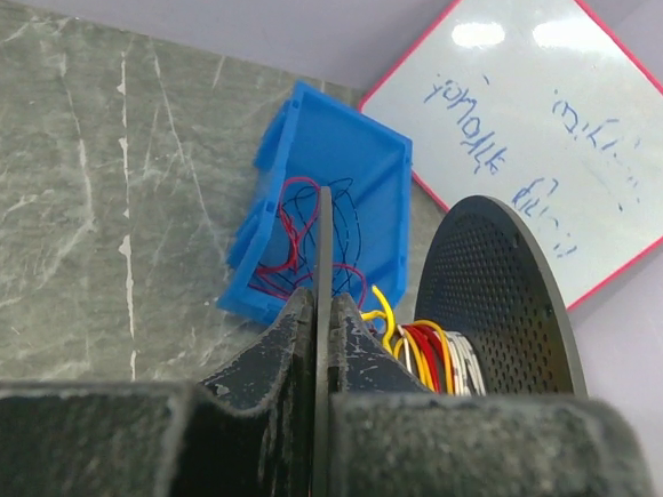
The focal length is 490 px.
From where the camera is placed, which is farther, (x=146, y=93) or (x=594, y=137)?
(x=594, y=137)

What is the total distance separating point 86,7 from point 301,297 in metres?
0.572

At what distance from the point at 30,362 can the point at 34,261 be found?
0.288 feet

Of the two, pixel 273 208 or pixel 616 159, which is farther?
pixel 616 159

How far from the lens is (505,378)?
0.155m

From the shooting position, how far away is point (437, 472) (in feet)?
0.102

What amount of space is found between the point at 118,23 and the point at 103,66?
0.231ft

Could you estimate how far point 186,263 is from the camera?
1.622ft

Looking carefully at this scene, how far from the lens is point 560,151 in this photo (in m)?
0.639

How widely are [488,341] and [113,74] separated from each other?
534 mm

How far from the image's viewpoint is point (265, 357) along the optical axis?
94 millimetres

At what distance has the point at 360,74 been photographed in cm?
73.8

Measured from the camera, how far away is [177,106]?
574 mm

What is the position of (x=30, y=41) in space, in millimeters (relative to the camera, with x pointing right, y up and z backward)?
(-313, 215, -517)

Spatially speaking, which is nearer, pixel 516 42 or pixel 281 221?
pixel 281 221

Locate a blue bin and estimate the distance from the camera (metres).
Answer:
[350,155], 0.589 metres

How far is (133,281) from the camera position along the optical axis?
46.0 cm

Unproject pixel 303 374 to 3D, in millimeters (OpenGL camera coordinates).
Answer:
(-5, -24, -94)
